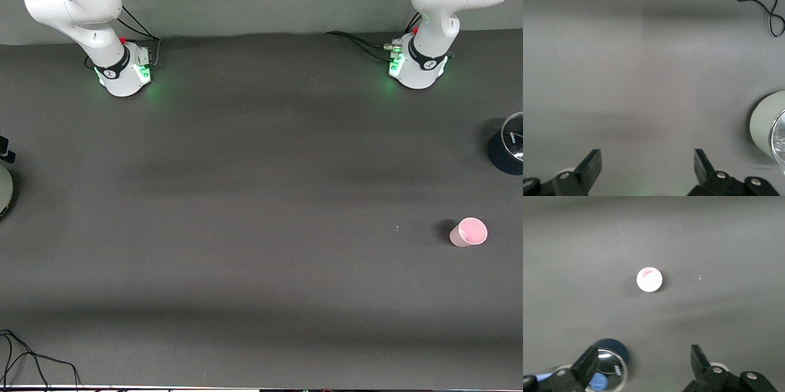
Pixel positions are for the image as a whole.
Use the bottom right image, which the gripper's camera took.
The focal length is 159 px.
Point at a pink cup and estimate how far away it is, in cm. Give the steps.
Pixel: (649, 279)
Opposite edges: (636, 279), (662, 279)
Apparent size = 662 − 636 = 26 px
Actual size ≈ 8.1 cm
Depth = focal length × actual size / apparent size = 159 × 8.1 / 26 = 49.5 cm
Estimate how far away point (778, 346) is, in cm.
62.0
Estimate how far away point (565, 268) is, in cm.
56.4
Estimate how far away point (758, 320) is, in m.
0.601
